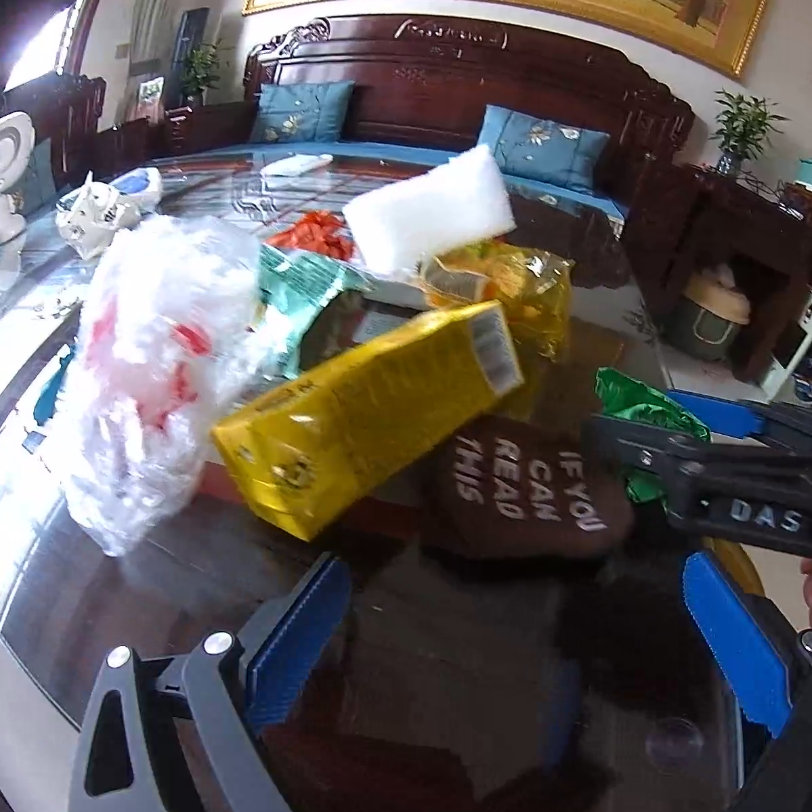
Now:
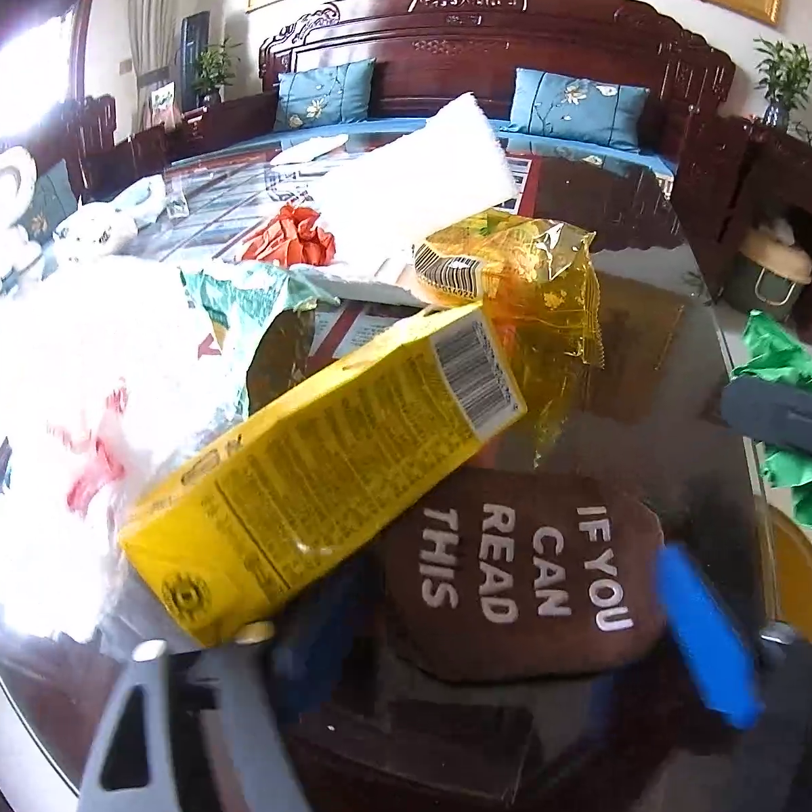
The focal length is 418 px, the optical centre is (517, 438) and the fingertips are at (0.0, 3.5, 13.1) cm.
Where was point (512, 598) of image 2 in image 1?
[517, 505]
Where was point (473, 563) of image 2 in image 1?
[490, 477]
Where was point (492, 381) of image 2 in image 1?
[504, 357]
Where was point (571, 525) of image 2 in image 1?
[554, 463]
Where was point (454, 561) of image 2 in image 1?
[478, 473]
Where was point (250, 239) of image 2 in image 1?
[276, 236]
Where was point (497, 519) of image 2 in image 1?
[507, 449]
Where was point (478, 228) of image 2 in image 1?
[475, 252]
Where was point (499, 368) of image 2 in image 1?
[508, 349]
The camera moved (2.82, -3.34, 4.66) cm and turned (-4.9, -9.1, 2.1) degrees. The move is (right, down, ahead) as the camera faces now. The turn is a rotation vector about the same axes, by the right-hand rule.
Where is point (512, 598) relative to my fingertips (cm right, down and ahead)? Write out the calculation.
Same point in image 1: (517, 505)
Lens distortion: small
With the camera's turn undone = (517, 505) rotated by (4.9, 9.1, -2.1) degrees = (585, 468)
Parallax in y = 468 - 598 = -130 px
Pixels from centre = 468 - 438 = 30 px
Depth = (focal length · move down - pixels from centre · move ahead) / parallax = (418 · (-3.34) - 30 · 4.66) / (-130) = (-1396.12 - 139.8) / (-130) = -1535.92 / (-130) = 11.8 cm
Right of the camera ≈ -0.1 cm
Down from the camera ≈ 4.8 cm
From the fingertips = (right, down, depth) - fingertips = (-0.1, 4.8, 11.8) - (0.0, 3.5, 13.1) = (-0.1, 1.3, -1.3) cm
Would the fingertips close on that exact spot? yes
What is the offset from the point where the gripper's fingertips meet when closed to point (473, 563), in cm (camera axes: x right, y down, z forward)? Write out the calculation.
Same point in image 1: (490, 477)
Lens distortion: small
With the camera's turn undone = (490, 477) rotated by (4.9, 9.1, -2.1) degrees = (557, 441)
Parallax in y = 441 - 563 = -122 px
Pixels from centre = 441 - 438 = 3 px
Depth = (focal length · move down - pixels from centre · move ahead) / parallax = (418 · (-3.34) - 3 · 4.66) / (-122) = (-1396.12 - 13.98) / (-122) = -1410.1 / (-122) = 11.6 cm
Right of the camera ≈ -1.3 cm
Down from the camera ≈ 3.6 cm
From the fingertips = (right, down, depth) - fingertips = (-1.3, 3.6, 11.6) - (0.0, 3.5, 13.1) = (-1.3, 0.1, -1.5) cm
Would the fingertips close on that exact spot? yes
